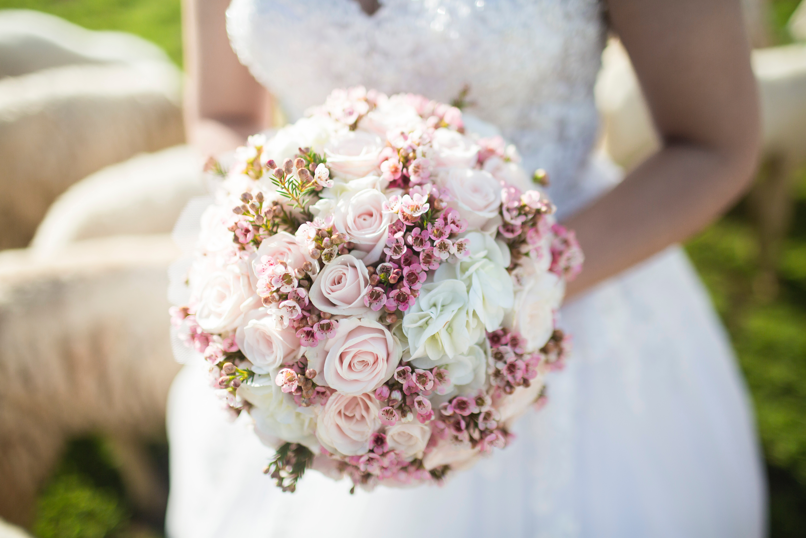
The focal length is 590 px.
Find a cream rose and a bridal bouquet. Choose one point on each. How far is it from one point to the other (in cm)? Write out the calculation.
Cream rose: at (356, 356), depth ≈ 34.2 cm
Bridal bouquet: at (378, 290), depth ≈ 34.0 cm
Offset in the image plane ≈ 4.0 cm
Depth offset = 34.2 - 34.0 = 0.2 cm
Total distance = √(offset in the image plane² + depth offset²) = √(4.0² + 0.2²) = 4.0 cm
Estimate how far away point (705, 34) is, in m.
0.451
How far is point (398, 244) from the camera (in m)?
0.345
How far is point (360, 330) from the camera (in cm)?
34.7
